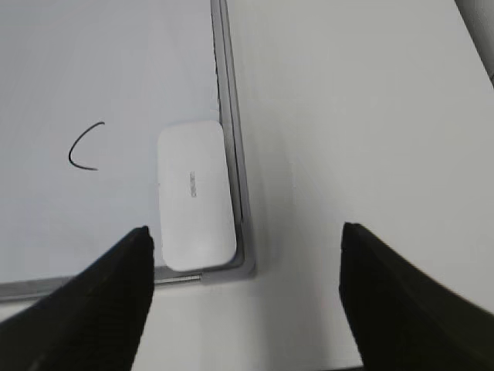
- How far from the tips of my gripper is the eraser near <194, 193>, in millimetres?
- 211 millimetres
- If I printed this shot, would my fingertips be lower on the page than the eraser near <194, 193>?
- yes
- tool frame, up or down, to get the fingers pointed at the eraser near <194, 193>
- down
